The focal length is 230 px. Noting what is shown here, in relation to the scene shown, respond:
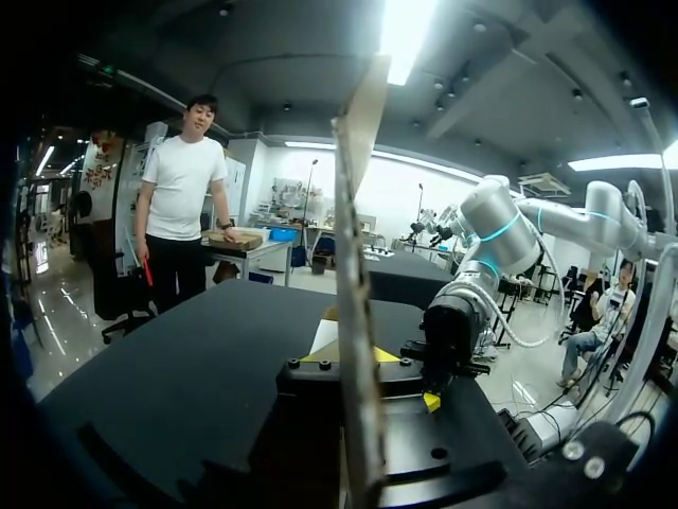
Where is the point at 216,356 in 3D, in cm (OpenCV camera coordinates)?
(-23.8, 16.9, 32.4)

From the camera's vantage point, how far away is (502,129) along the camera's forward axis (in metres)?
2.912

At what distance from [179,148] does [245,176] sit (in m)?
3.504

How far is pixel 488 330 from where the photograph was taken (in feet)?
5.027

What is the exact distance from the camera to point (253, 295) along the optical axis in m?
0.628

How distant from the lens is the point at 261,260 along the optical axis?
350.1cm

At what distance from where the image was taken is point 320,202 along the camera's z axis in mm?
4618

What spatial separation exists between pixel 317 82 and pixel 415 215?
341.0cm

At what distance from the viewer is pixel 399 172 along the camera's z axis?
4.624 meters

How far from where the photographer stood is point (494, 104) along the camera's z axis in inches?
89.74

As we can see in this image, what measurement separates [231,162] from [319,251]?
2.336 metres

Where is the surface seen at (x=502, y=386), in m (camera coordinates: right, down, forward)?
(1.189, 0.961, 1.223)

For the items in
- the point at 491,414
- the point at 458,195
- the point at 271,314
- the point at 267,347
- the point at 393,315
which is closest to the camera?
the point at 491,414

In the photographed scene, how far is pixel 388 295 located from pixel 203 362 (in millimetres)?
1006

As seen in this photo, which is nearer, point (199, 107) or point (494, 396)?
point (199, 107)

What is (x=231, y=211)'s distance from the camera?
353.1 cm

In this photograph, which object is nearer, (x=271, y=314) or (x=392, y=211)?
(x=271, y=314)
